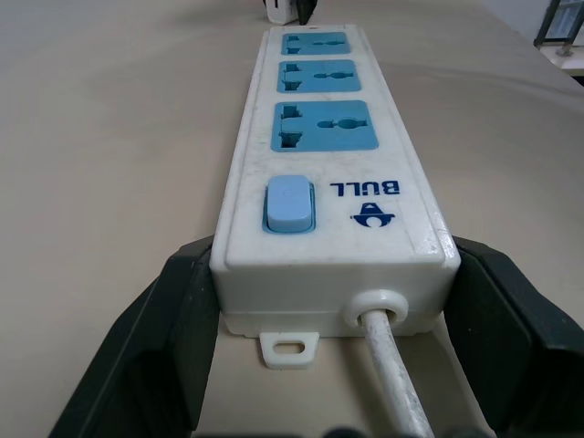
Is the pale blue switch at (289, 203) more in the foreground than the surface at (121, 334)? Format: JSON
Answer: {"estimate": false}
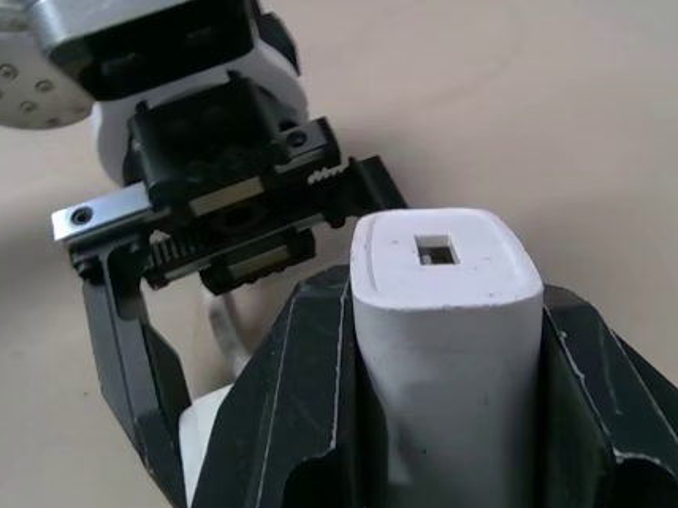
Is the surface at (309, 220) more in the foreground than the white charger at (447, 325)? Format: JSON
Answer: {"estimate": false}
